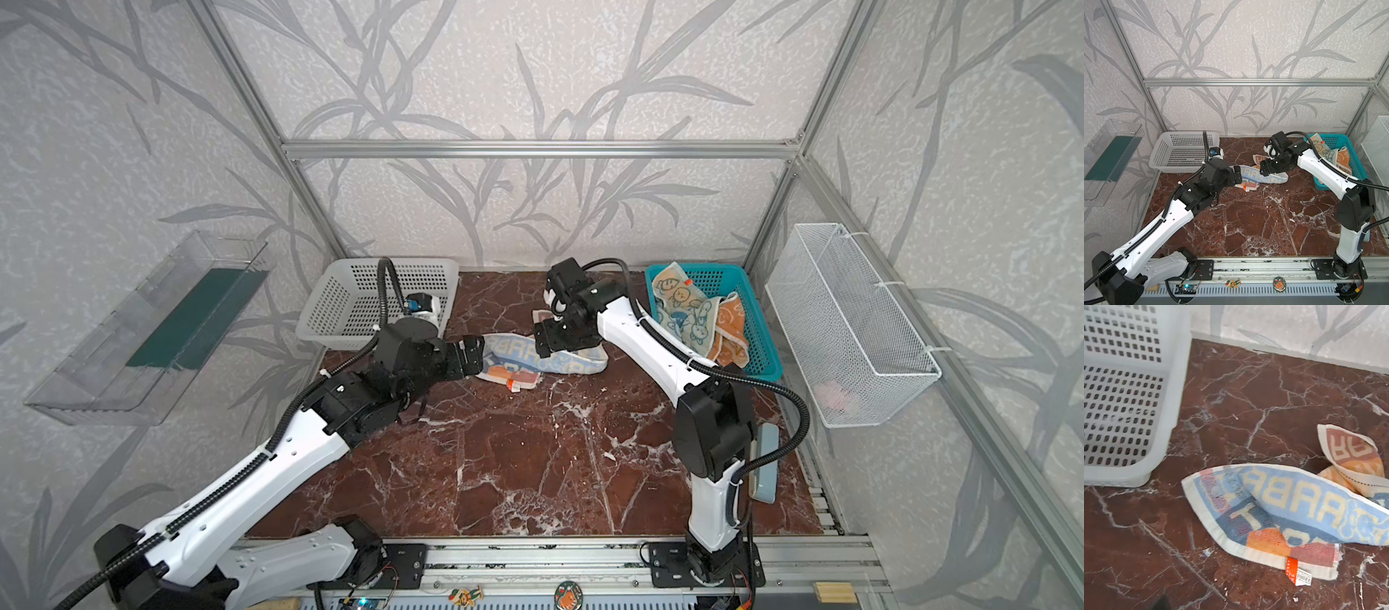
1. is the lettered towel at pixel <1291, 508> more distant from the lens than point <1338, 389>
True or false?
False.
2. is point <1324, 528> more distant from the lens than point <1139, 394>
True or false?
False.
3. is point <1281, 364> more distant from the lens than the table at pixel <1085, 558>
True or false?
True.
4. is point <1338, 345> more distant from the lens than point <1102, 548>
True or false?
True.
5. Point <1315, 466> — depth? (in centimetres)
Around 41.5 cm.
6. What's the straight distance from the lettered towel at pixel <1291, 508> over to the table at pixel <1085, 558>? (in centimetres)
Around 23.8 cm.
